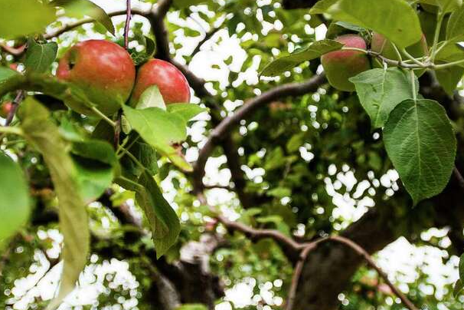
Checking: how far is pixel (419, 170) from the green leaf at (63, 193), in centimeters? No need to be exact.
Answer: 30
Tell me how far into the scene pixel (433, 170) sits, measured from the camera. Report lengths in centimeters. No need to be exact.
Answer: 50
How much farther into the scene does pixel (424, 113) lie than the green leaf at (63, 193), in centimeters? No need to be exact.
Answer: 19
